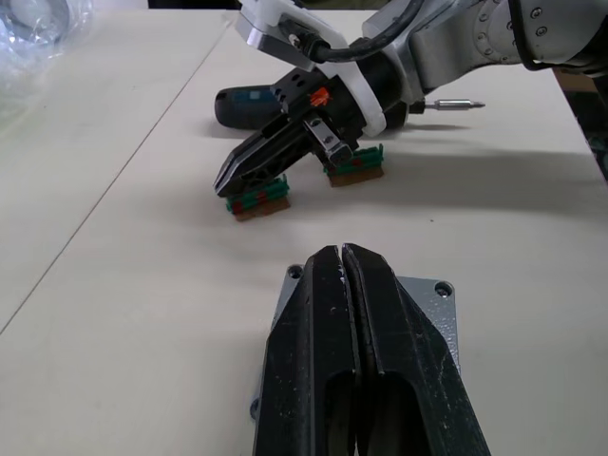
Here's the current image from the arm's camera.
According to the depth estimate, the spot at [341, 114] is 24.5 centimeters from the camera.
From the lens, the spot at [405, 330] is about 6.4 centimeters away.
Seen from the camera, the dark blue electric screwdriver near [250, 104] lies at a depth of 33.7 centimeters.
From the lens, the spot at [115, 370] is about 21.1 centimeters away.
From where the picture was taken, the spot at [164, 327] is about 22.7 centimeters away.
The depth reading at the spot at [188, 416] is 19.1 centimeters.
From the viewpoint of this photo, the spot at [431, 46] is 23.1 centimeters away.
